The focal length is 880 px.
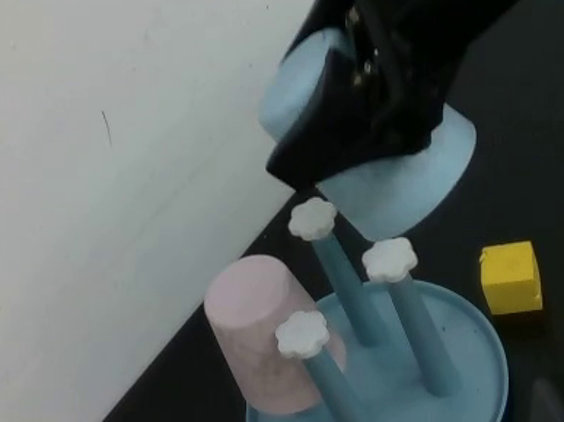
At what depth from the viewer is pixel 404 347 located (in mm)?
674

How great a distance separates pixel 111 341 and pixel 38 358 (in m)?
0.070

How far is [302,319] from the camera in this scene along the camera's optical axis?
20.86 inches

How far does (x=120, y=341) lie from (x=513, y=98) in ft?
1.399

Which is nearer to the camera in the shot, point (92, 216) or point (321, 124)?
point (321, 124)

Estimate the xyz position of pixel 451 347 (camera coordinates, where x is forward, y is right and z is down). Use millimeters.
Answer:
(657, 125, 101)

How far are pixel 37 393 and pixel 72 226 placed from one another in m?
0.130

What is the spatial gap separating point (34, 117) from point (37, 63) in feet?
0.123

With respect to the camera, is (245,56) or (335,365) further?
(245,56)

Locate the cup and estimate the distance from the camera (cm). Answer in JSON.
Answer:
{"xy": [400, 165], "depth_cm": 37.6}

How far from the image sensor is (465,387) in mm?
625

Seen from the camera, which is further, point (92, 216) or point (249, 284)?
point (92, 216)

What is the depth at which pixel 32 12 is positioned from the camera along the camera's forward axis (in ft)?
1.978

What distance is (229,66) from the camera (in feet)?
2.518

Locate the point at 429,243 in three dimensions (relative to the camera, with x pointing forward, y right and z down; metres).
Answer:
(0.738, 0.123, 0.027)

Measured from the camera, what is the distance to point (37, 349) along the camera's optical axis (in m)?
0.664

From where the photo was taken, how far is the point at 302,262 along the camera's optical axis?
798mm

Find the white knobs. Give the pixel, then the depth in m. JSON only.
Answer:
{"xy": [315, 219], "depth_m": 0.584}

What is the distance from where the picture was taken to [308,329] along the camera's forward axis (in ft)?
1.715
